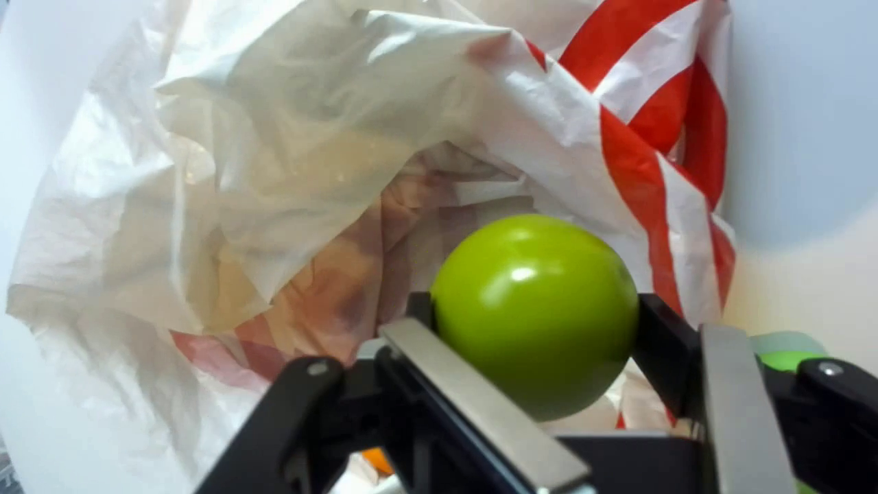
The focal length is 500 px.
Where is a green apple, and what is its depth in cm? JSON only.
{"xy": [535, 292], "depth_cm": 13.3}
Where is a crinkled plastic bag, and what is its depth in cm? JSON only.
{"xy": [309, 134], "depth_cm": 21.2}
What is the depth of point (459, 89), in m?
0.220
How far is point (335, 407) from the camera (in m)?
0.106
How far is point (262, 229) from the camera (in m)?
0.241
